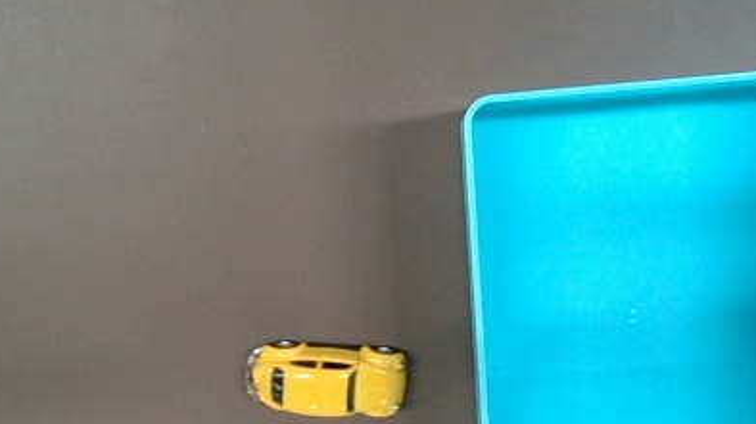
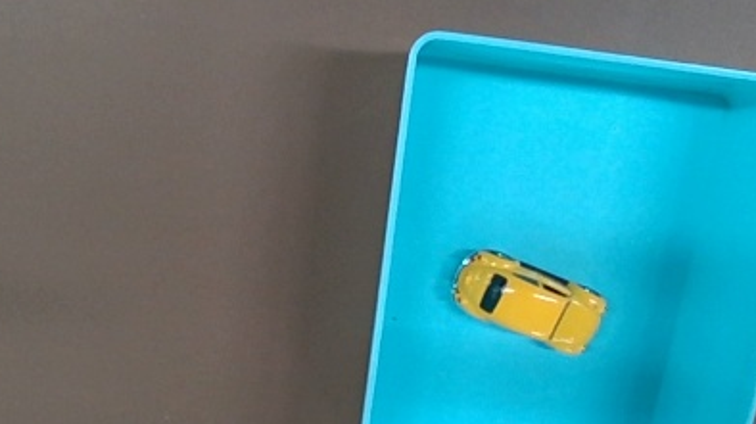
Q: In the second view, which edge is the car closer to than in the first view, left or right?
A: right
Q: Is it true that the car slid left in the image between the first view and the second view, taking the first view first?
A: no
